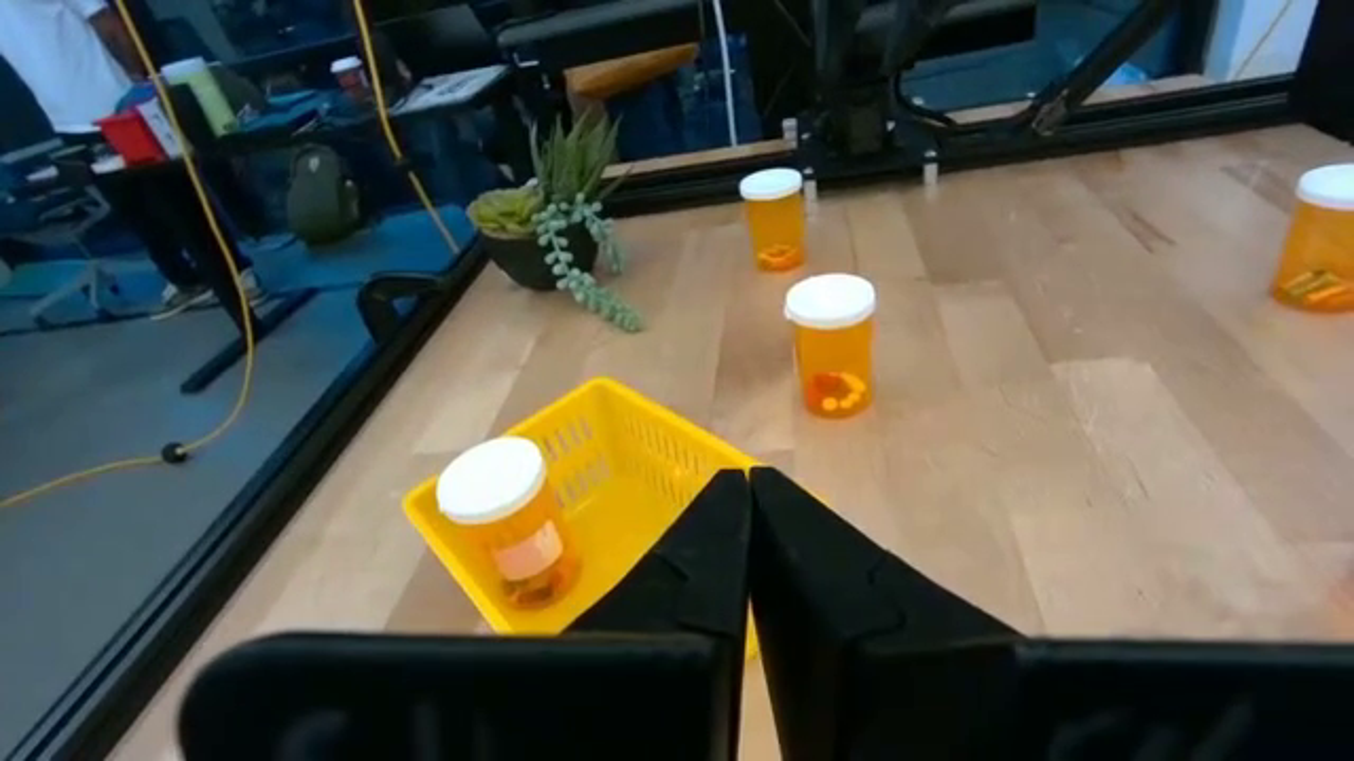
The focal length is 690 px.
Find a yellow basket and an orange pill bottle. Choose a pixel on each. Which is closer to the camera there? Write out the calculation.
Yellow basket: at (631, 461), depth ≈ 35.2 cm
Orange pill bottle: at (496, 495), depth ≈ 27.2 cm
Depths: 27.2 < 35.2
Closer: orange pill bottle
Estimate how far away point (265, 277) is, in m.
3.29
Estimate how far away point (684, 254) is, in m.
0.58
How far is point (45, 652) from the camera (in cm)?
157.2
